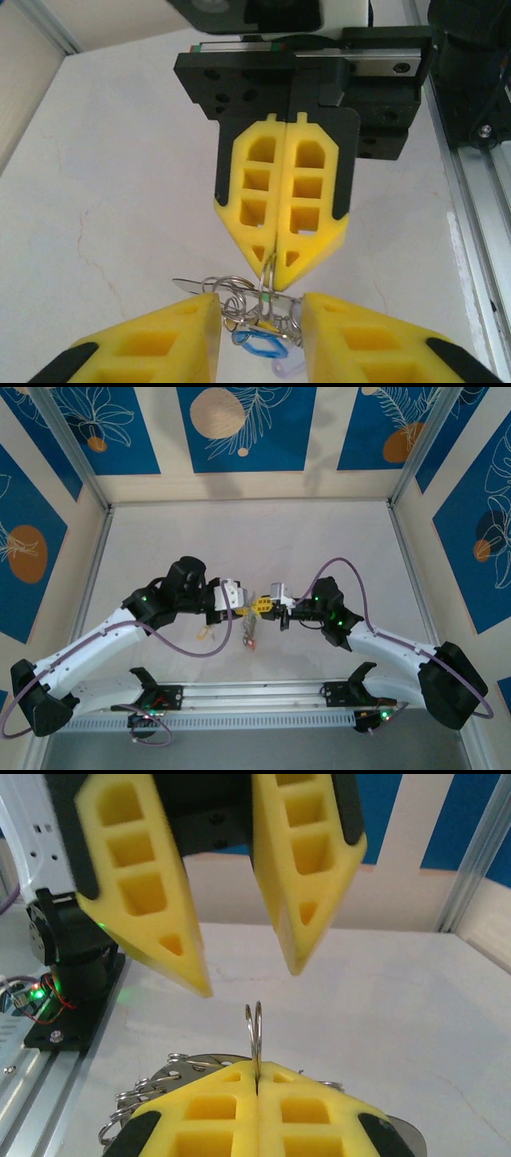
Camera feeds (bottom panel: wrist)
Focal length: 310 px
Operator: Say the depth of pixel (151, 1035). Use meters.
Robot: Estimated at 0.379 m.
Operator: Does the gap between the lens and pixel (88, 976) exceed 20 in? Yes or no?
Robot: no
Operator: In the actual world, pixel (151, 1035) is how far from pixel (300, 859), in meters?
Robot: Around 0.340 m.
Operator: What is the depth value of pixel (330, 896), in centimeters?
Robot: I'd estimate 8.4 cm.
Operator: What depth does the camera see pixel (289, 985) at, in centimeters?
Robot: Around 49.8 cm.
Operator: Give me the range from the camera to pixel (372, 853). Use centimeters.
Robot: Pixel (372, 853) sits about 68.0 cm away.
